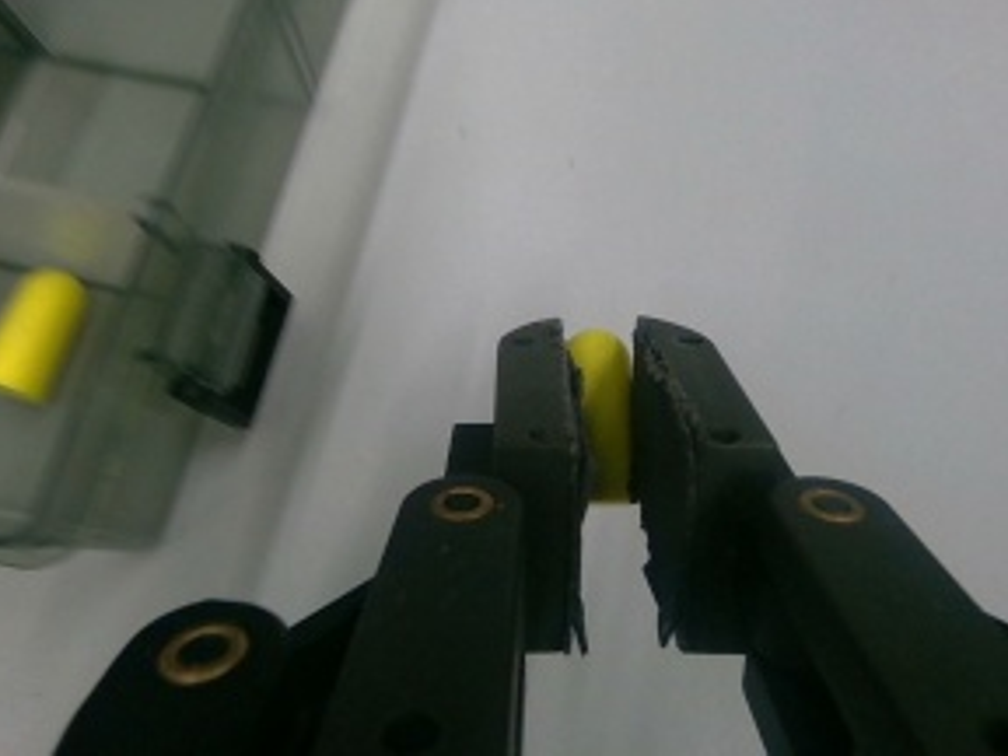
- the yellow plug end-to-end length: 1.0 inches
